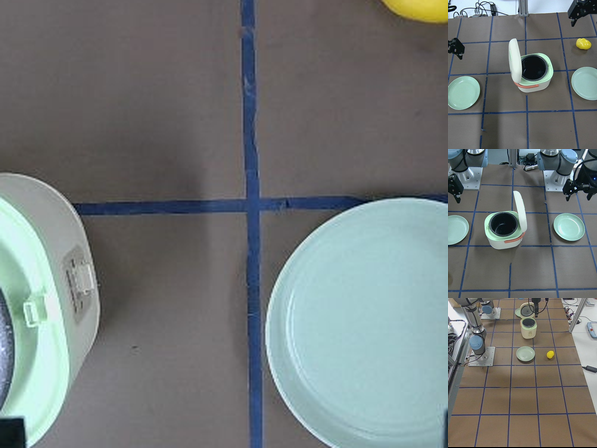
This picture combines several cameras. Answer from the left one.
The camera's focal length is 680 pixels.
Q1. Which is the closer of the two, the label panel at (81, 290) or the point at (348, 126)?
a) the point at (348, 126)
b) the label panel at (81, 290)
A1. b

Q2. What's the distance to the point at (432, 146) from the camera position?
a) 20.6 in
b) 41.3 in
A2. a

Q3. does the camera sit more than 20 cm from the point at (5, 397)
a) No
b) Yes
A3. b

